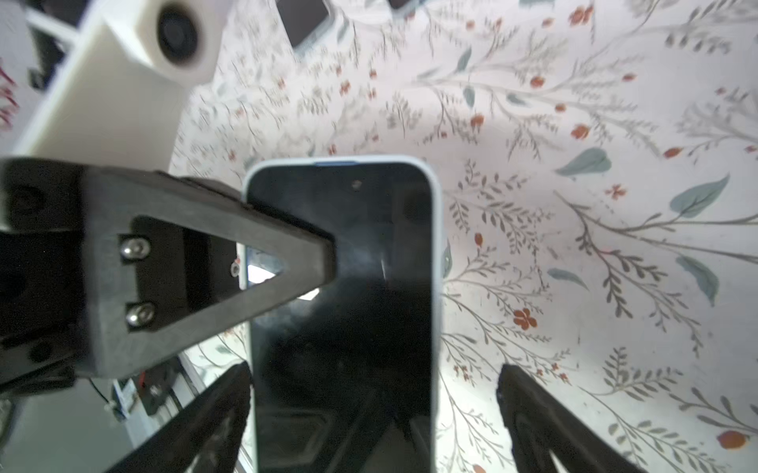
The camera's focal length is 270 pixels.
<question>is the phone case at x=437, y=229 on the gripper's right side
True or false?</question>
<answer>True.</answer>
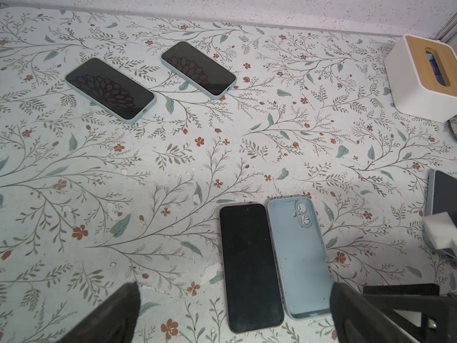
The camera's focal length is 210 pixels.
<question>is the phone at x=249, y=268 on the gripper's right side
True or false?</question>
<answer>True.</answer>
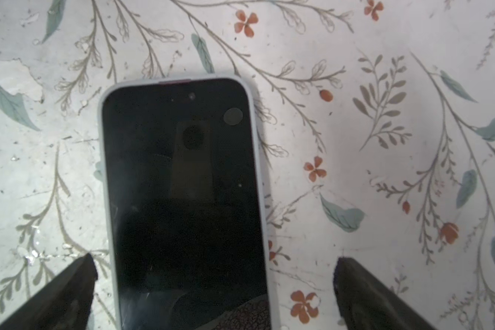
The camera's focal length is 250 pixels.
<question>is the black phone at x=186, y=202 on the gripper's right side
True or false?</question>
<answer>False.</answer>
